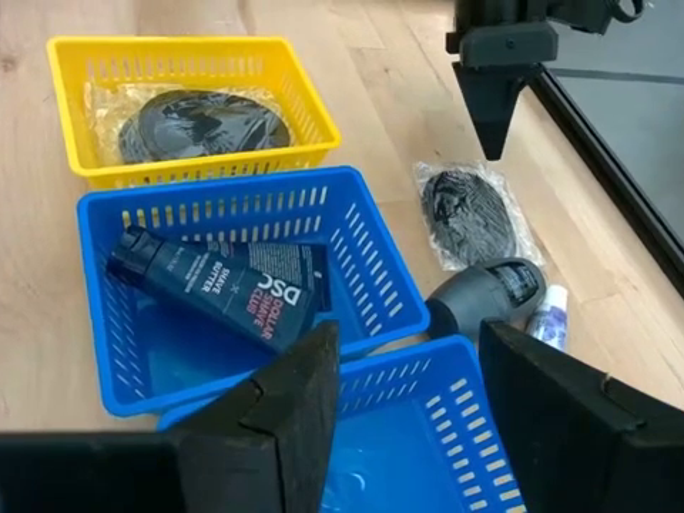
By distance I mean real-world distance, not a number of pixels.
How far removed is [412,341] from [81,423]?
18.4 cm

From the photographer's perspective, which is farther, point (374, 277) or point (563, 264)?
point (563, 264)

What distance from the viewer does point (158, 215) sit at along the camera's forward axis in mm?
249

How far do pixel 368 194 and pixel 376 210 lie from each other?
0.039ft

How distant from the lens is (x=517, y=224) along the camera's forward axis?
0.376 metres

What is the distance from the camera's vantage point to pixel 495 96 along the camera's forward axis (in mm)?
329

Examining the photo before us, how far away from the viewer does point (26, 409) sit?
22.3 cm

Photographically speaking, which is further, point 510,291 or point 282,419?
point 510,291

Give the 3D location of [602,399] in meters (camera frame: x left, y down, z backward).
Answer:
(-0.037, 0.021, -0.064)

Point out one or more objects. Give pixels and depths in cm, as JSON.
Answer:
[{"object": "yellow basket", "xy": [79, 86], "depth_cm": 29.6}, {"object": "blue basket", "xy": [405, 442], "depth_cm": 25.5}, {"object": "dark bottle", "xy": [221, 287], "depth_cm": 22.9}]

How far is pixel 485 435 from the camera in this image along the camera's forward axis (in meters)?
0.228

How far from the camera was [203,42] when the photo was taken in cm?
31.9

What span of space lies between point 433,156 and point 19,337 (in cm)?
31.9

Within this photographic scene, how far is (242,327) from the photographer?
0.743 ft

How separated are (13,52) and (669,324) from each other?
0.542 m

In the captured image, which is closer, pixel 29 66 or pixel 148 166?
pixel 148 166

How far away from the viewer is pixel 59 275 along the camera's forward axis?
10.34 inches

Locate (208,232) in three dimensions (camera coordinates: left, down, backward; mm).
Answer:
(77, -14, -272)
